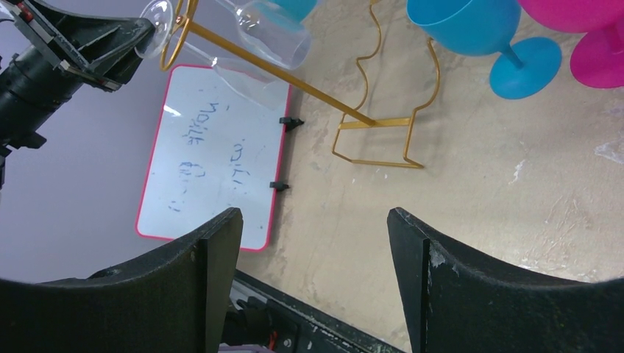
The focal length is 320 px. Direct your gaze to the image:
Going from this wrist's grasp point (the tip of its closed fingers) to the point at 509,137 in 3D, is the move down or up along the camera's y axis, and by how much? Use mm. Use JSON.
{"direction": "up", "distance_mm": 65}

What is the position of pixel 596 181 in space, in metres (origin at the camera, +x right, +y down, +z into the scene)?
(0.257, 0.000, 0.291)

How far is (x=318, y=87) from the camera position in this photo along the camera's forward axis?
719 mm

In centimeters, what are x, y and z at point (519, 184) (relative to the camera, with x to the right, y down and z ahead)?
(21.7, 0.4, 34.2)

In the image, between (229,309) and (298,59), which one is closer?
(298,59)

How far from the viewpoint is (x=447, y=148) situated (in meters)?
0.422

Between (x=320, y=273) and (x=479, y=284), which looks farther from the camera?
(x=320, y=273)

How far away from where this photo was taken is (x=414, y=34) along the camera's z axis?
20.55 inches

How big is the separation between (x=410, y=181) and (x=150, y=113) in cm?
65.0

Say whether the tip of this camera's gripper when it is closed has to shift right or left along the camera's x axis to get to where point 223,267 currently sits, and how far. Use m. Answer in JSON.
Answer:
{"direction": "left", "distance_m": 0.034}

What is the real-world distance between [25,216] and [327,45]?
729 mm

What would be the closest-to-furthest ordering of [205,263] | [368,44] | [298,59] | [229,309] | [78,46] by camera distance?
[205,263]
[78,46]
[298,59]
[229,309]
[368,44]

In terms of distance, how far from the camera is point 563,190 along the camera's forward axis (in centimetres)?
30.9

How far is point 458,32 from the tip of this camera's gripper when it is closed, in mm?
226

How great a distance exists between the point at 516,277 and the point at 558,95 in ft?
1.165

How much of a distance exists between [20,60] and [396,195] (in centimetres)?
47.5

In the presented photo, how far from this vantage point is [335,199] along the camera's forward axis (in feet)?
1.891

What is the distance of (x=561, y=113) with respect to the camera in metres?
0.327

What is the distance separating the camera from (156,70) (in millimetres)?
785

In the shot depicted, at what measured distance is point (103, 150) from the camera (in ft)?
2.347

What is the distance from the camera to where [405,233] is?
0.406ft

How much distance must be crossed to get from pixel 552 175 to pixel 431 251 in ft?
0.998

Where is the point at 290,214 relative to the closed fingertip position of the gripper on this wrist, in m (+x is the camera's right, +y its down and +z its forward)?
(-0.058, 0.055, 0.533)

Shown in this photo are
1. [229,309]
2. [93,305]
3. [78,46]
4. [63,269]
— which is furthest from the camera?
[63,269]

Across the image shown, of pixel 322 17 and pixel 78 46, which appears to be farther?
pixel 322 17

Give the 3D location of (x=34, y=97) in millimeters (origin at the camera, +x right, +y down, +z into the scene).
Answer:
(-311, -93, 347)

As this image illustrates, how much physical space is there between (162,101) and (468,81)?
27.45 inches
